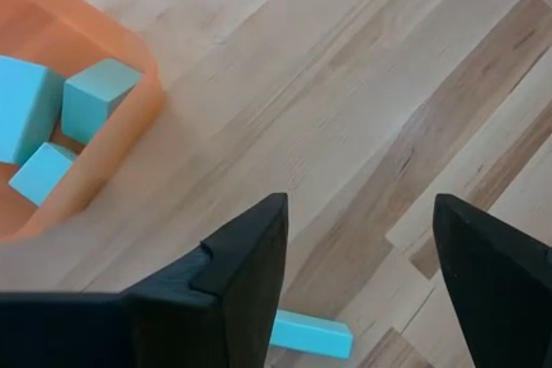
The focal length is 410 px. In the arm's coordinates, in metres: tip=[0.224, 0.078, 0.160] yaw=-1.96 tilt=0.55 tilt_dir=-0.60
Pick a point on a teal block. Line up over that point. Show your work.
Teal block: at (307, 336)
Where the gripper would land: (314, 220)
Gap right in the picture ≈ -0.006 m
Gap up in the picture ≈ -0.068 m
Picture right, in the arm's axes = (cos(yaw), sin(yaw)) = (cos(-1.96), sin(-1.96)) = (-0.379, -0.925)
Picture up, in the arm's axes = (-sin(yaw), cos(yaw)) = (0.925, -0.379)
Move = gap right × picture right + gap up × picture up = -0.006 × (-0.379, -0.925) + (-0.068) × (0.925, -0.379) = (-0.061, 0.031) m
Target = tip + move = (0.224, 0.078) + (-0.061, 0.031) = (0.163, 0.109) m
Length of the move = √((-0.061)² + 0.031²) = 0.068 m
Lined up to begin with (within 0.02 m)? 0.068 ≥ 0.02, so no
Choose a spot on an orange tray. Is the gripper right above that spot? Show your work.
Orange tray: at (112, 128)
Where the gripper would land: (314, 220)
Gap right in the picture ≈ -0.115 m
Gap up in the picture ≈ 0.049 m
Picture right, in the arm's axes = (cos(yaw), sin(yaw)) = (cos(-1.96), sin(-1.96)) = (-0.379, -0.925)
Picture up, in the arm's axes = (-sin(yaw), cos(yaw)) = (0.925, -0.379)
Move = gap right × picture right + gap up × picture up = -0.115 × (-0.379, -0.925) + 0.049 × (0.925, -0.379) = (0.089, 0.088) m
Target = tip + move = (0.224, 0.078) + (0.089, 0.088) = (0.313, 0.166) m
Length of the move = √(0.089² + 0.088²) = 0.125 m
Lined up (within 0.02 m)? 0.125 ≥ 0.02, so no
